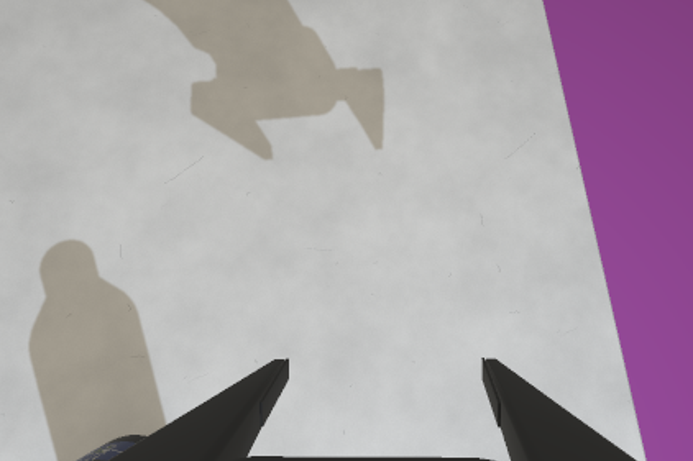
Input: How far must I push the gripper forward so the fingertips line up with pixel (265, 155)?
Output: Roughly 6.9 inches.
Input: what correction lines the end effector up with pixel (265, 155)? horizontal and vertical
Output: 3.9 inches to the left and 3.2 inches up to line up with pixel (265, 155).
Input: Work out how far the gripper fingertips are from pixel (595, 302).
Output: Roughly 9.0 inches.
